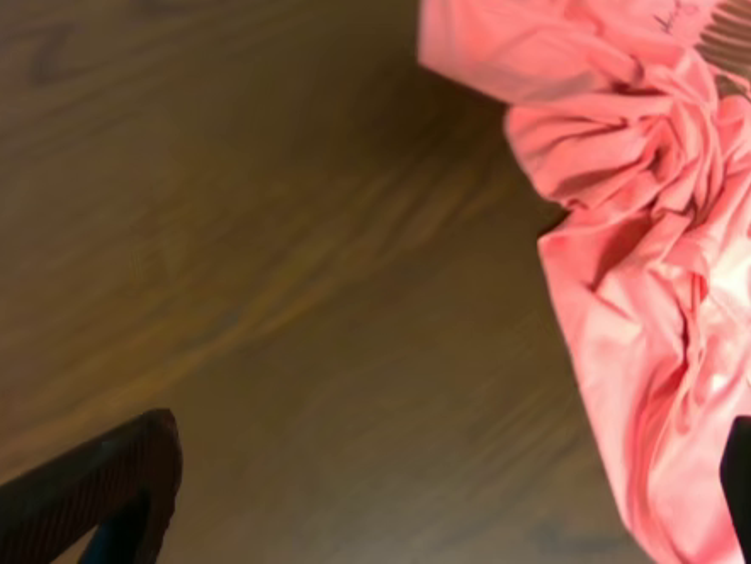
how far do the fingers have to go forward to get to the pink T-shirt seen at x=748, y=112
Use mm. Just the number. 269
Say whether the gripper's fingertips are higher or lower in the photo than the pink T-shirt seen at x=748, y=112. lower
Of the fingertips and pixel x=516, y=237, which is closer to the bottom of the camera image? the fingertips
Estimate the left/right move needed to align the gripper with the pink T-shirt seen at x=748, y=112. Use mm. 180 right
